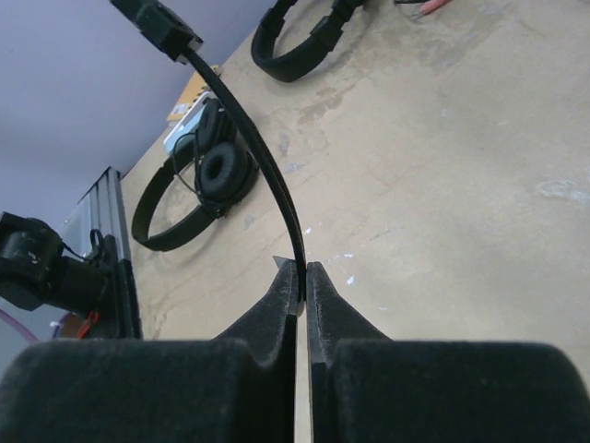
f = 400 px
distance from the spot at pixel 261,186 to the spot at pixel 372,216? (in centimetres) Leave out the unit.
15
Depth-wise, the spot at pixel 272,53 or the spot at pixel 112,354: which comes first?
spot at pixel 112,354
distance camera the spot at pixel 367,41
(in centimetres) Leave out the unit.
43
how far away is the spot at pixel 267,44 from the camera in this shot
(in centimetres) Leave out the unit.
54
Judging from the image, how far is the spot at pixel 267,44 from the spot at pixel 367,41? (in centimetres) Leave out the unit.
16
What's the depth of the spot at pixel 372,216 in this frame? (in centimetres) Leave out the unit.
32
